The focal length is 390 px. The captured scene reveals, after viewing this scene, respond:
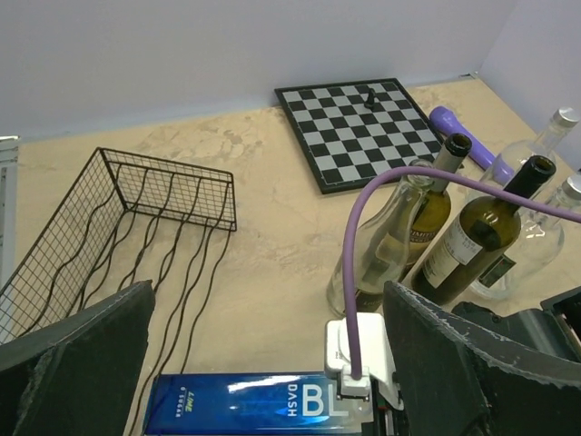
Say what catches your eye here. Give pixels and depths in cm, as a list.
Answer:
- rack (143,209): 67.2 cm
- blue bottle (252,404): 38.4 cm

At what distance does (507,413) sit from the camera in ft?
0.218

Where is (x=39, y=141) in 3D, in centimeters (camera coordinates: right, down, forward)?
(-48.4, -14.8, 74.4)

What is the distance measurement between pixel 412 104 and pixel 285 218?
1.483ft

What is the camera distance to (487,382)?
7.3 cm

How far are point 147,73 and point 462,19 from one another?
0.730 metres

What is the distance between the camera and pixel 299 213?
2.318ft

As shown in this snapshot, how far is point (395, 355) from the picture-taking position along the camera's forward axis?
132 millimetres

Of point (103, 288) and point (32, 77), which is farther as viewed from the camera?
point (32, 77)

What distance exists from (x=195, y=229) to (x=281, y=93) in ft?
1.313

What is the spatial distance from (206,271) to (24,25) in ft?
1.608

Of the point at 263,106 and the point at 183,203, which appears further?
the point at 263,106

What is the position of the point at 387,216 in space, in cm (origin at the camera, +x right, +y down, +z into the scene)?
(10.8, -0.2, 43.5)

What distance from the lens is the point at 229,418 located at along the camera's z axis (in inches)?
14.89

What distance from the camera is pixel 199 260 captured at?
0.626 meters

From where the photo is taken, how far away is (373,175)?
0.757 meters

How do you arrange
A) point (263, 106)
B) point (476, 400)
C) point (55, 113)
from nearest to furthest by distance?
point (476, 400), point (55, 113), point (263, 106)

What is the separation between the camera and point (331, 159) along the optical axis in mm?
770
